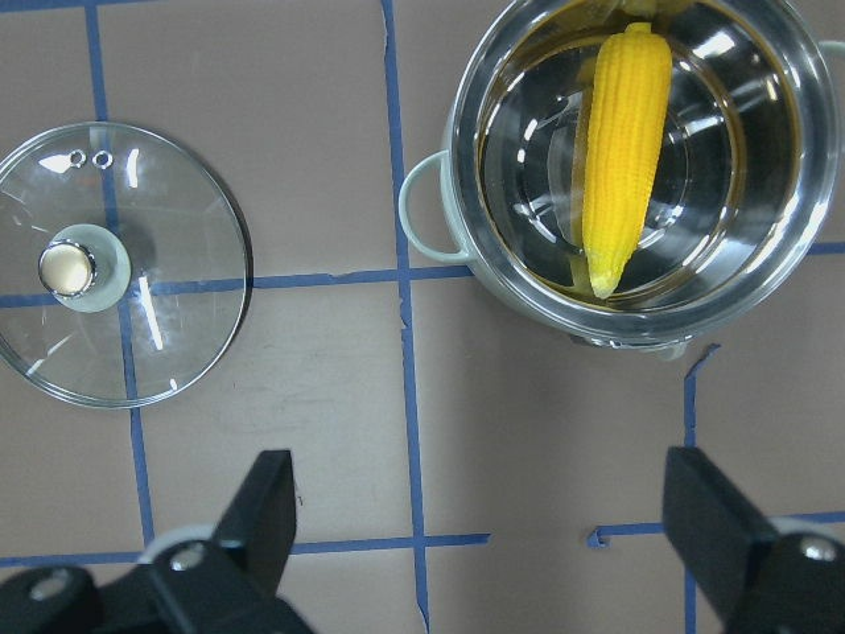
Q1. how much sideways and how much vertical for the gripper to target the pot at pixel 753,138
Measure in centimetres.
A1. Right by 19.9 centimetres and up by 10.2 centimetres

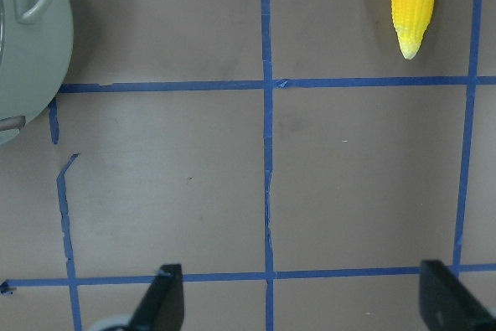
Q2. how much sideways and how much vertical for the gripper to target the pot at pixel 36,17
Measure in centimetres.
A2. Left by 20.5 centimetres and up by 13.4 centimetres

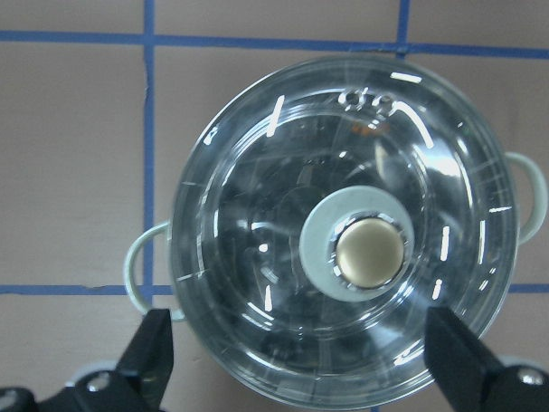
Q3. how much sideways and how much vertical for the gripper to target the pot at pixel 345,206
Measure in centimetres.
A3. Right by 3.1 centimetres and up by 2.7 centimetres

